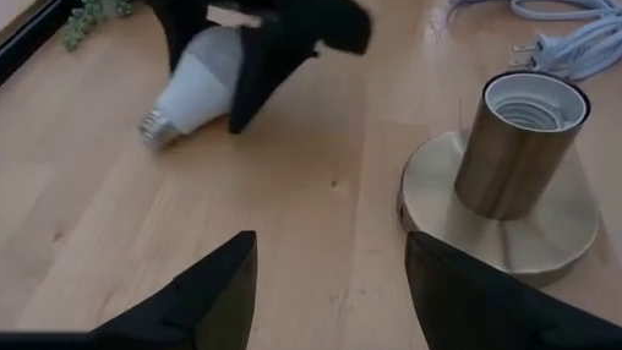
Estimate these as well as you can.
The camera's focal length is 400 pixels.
The white lightbulb at pixel column 198, row 78 and the brass socket at pixel column 517, row 140 differ in depth, and the closer of them is the brass socket.
With the point at column 296, row 20 set to zero depth, the point at column 561, row 65 sits at 0.074 metres.
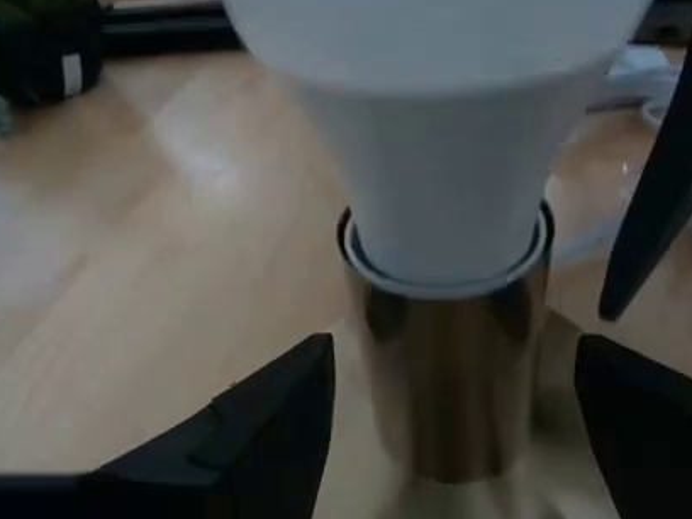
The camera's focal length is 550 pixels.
The point at column 255, row 160 and the point at column 577, row 212 differ in depth, and the closer of them is the point at column 577, row 212.
With the point at column 677, row 126 set to zero depth, the point at column 65, row 424 sits at 0.054 metres.
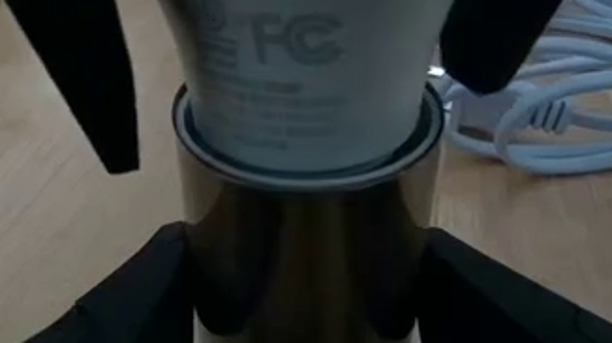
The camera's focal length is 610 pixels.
The brass socket at pixel column 308, row 280 and the point at column 586, row 156 differ in depth, and the closer of them is the brass socket at pixel column 308, row 280.
With the point at column 235, row 231 set to zero depth, the point at column 470, row 222 sits at 0.097 metres.
